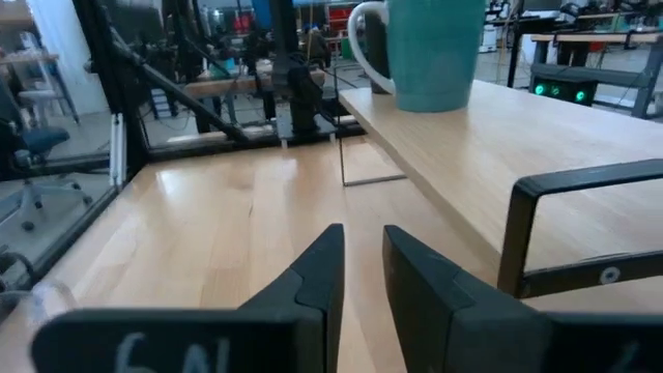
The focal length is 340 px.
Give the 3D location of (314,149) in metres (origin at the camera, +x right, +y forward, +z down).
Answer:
(-0.036, 0.719, -0.081)

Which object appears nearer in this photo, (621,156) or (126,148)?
(621,156)

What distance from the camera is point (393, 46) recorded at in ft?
1.058

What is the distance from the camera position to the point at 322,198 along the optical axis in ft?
1.678

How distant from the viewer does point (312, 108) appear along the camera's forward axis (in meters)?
0.714

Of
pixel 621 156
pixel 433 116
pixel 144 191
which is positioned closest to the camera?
pixel 621 156

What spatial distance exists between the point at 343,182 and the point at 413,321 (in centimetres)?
47.9

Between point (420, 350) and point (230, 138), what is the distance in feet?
2.399

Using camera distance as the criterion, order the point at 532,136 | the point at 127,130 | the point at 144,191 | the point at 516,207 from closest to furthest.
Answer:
the point at 516,207, the point at 532,136, the point at 144,191, the point at 127,130

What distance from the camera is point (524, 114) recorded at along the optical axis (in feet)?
1.000

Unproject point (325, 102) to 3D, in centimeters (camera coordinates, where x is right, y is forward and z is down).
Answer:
(-1.2, 73.8, -18.8)

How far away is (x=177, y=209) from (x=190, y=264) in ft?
0.513

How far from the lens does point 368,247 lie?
1.274 ft

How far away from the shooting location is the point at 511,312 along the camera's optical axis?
0.058 m

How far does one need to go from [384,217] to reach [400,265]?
367mm

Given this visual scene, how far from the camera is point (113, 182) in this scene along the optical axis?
612mm

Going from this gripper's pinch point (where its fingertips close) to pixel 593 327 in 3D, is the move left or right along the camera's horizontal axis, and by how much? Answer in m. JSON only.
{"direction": "right", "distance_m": 0.017}

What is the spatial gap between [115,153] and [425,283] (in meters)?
0.710

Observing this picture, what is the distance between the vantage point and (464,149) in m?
0.237

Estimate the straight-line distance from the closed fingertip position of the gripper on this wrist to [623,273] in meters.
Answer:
0.101

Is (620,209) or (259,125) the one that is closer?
(620,209)

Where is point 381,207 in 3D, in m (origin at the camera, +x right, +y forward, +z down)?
(0.071, 0.473, 0.028)

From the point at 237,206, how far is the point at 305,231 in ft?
0.439

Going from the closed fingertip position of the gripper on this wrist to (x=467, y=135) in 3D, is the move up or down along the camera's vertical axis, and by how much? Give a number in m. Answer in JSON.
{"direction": "up", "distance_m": 0.060}

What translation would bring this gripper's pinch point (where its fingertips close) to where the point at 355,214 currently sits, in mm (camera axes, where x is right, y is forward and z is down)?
(23, 350, 18)

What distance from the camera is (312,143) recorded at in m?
0.758

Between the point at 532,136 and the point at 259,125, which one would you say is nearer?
the point at 532,136
